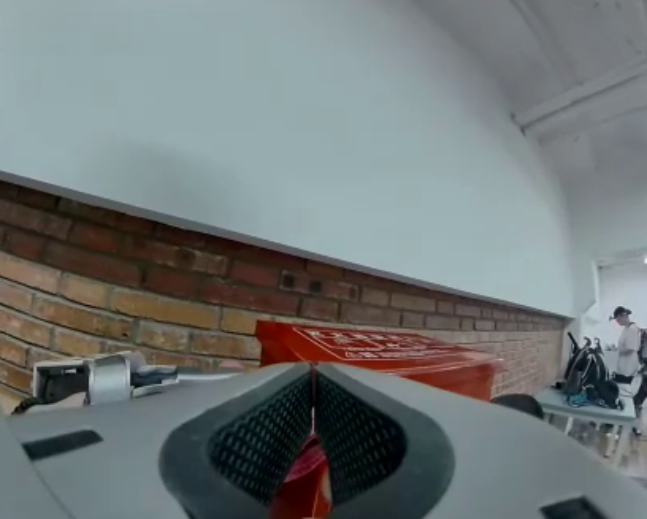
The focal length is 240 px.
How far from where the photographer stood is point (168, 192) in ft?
1.122

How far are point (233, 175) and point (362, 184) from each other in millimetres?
288

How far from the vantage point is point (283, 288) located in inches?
22.41

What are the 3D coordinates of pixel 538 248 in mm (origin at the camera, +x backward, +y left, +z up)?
(-1172, -1299, 45)

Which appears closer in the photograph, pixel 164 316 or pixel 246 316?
pixel 164 316

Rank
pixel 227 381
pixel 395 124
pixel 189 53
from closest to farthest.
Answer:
pixel 227 381 → pixel 189 53 → pixel 395 124

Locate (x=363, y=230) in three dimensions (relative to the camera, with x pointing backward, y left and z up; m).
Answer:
(-0.526, -0.090, 0.063)

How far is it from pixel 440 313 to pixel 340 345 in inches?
28.36

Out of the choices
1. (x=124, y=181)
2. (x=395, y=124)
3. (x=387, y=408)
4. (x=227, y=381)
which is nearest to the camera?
(x=387, y=408)

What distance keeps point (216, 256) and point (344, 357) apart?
0.388 m

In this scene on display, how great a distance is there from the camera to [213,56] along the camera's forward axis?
38.1cm

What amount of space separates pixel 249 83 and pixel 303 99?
0.415 feet

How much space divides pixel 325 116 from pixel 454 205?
1.647 feet

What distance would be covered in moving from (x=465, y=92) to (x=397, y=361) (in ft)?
4.236

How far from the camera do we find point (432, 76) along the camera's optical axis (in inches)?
30.45

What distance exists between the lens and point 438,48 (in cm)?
86.4

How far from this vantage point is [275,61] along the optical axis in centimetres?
45.0

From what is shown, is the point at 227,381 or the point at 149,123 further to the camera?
the point at 149,123

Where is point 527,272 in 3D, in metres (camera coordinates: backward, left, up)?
(-1.030, -1.051, -0.082)

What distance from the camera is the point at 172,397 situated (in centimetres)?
7.5

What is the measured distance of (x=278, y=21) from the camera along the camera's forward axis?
45.8 centimetres

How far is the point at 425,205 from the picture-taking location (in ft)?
2.112

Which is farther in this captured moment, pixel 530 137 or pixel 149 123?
pixel 530 137
